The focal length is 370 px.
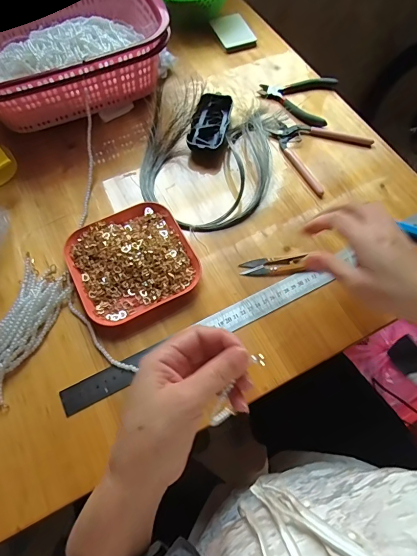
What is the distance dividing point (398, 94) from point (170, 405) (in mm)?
1395

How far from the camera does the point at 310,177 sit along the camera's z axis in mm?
524

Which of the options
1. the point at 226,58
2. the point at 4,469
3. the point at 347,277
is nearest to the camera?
the point at 347,277

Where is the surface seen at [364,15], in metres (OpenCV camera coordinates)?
(0.474, -0.797, 1.131)

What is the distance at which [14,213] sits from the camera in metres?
0.502

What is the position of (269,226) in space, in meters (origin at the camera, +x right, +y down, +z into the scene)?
(0.081, -0.068, 0.493)

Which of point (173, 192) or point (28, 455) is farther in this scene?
point (173, 192)

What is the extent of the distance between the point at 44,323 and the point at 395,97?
4.413 feet

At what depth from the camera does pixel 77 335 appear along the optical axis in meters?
0.427

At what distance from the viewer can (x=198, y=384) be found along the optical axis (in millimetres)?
253

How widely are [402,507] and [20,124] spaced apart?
23.93 inches

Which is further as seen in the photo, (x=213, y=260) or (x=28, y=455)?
(x=213, y=260)

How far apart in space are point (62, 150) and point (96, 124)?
0.068m

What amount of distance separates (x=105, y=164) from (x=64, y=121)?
0.335 ft

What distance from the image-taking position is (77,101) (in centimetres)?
53.6

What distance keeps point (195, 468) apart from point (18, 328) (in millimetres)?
346

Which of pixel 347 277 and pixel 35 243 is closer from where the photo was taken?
pixel 347 277

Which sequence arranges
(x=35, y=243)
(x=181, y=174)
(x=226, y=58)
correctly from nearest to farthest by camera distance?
1. (x=35, y=243)
2. (x=181, y=174)
3. (x=226, y=58)

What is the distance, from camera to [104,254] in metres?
0.451

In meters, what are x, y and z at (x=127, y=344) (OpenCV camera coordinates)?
(-0.093, 0.075, 0.423)

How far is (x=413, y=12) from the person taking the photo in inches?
43.58

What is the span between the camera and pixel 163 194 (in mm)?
518

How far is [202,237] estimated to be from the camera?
0.483 meters
